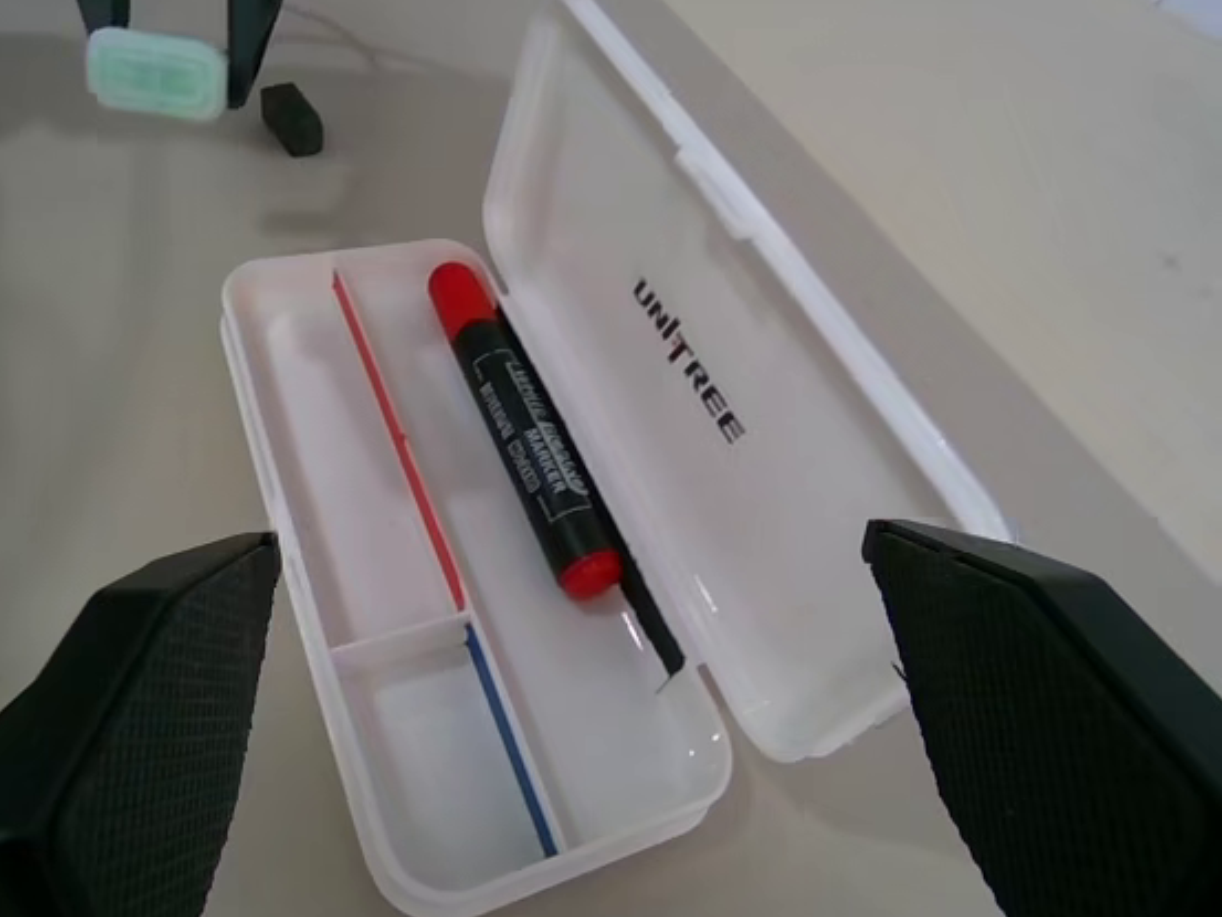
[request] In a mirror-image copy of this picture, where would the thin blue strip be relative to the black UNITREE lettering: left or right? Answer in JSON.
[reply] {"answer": "right"}
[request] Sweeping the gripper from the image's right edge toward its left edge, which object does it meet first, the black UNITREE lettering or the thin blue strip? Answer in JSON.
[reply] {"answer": "the black UNITREE lettering"}
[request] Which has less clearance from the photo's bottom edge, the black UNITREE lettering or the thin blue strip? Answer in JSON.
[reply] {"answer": "the thin blue strip"}
